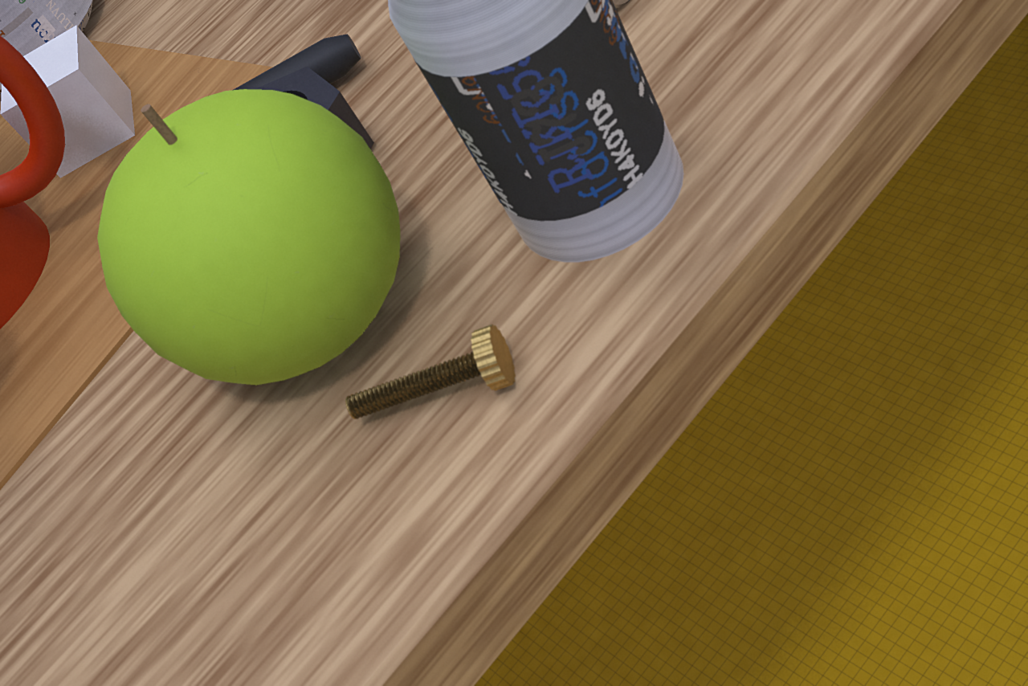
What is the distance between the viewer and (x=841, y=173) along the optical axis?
0.297 m

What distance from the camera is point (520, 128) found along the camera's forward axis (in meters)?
0.269

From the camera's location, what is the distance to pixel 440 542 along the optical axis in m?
0.266

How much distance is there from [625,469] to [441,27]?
0.104 m

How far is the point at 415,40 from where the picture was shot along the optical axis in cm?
25.9

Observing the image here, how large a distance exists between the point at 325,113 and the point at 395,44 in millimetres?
109

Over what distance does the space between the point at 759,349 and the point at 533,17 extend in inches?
39.25

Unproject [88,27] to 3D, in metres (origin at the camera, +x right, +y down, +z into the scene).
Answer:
(-0.168, -0.125, 0.497)

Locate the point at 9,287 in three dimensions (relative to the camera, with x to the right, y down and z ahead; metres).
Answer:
(-0.154, -0.017, 0.384)

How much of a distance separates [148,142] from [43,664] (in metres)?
0.123

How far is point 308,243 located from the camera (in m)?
0.274

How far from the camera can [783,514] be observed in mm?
1096

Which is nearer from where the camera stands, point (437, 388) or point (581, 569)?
point (437, 388)

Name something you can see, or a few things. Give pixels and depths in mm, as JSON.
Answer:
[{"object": "cube", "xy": [78, 99], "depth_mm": 411}]

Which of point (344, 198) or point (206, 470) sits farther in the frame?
point (206, 470)

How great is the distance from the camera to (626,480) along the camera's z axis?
0.284 m

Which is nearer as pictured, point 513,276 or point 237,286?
point 237,286

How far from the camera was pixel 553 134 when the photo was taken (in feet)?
0.888
